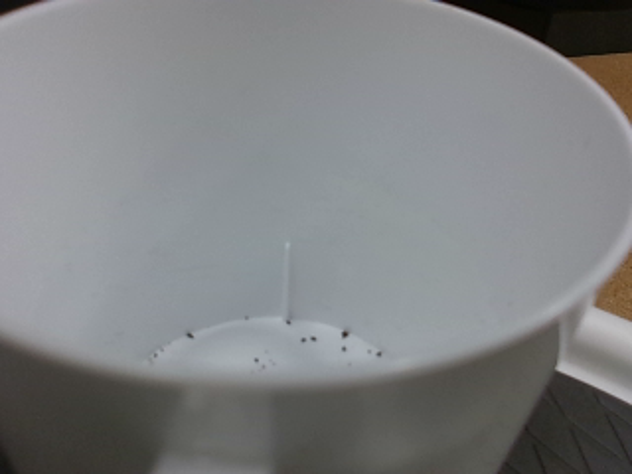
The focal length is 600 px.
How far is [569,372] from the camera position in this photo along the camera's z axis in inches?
5.67

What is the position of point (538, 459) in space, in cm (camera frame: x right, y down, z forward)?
(4.4, 4.6, 12.6)

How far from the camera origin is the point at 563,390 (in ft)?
0.460

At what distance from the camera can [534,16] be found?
39.4cm

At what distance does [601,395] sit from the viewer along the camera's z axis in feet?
0.459

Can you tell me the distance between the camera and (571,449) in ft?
0.420

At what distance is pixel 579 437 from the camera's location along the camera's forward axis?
0.131 m

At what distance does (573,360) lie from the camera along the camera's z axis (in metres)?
0.144

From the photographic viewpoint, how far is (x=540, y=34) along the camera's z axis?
41.3 cm

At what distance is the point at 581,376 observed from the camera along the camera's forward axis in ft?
0.469
